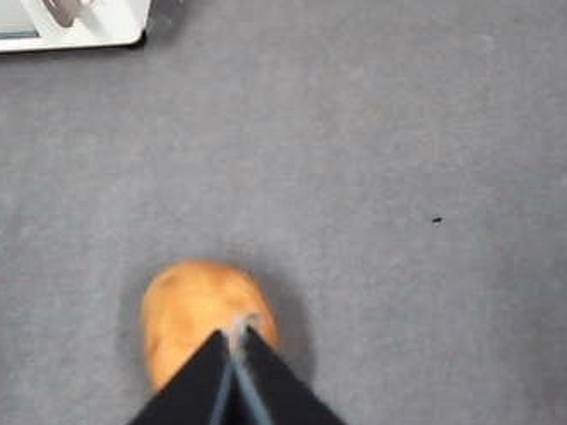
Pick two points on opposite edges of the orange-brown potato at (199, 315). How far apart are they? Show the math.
Physical size ≈ 5.6 cm
Endpoints: (145, 334), (261, 294)
Size in the image = √((261 - 145)² + (334 - 294)²) = 123 px
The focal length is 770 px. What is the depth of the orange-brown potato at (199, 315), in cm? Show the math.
Distance from the camera = focal length · physical size / size in the image = 770 · 5.6 / 123 = 35.1 cm
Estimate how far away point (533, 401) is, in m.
0.346
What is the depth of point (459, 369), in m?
0.360
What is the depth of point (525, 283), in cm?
37.5
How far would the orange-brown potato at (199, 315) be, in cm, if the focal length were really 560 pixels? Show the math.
Distance from the camera = focal length · physical size / size in the image = 560 · 5.6 / 123 = 25.5 cm
